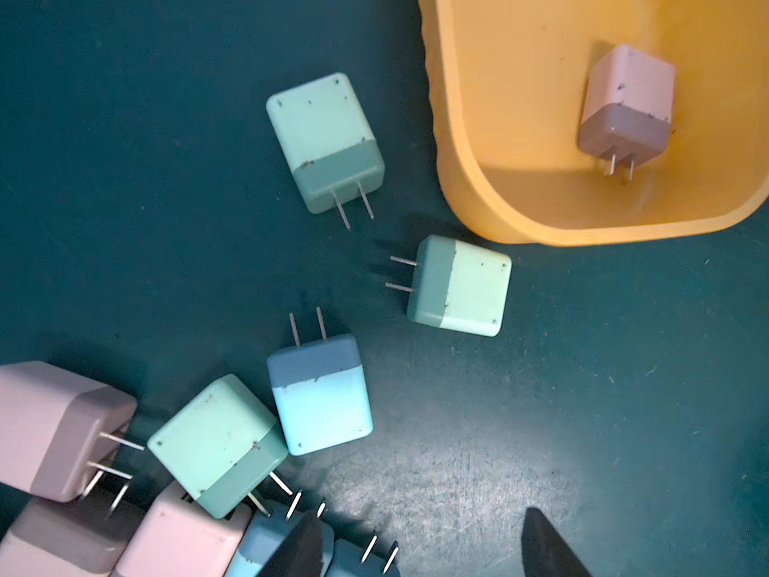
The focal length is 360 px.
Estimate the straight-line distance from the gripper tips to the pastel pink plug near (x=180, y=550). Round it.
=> Roughly 0.13 meters.
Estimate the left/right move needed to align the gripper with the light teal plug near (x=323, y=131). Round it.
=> 0.04 meters left.
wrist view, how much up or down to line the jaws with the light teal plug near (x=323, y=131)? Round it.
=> 0.08 meters up.
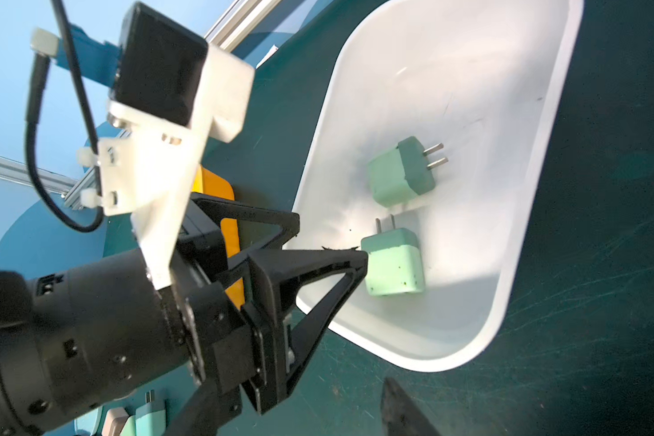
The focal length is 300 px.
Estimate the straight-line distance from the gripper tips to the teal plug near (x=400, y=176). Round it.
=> Roughly 0.20 meters.
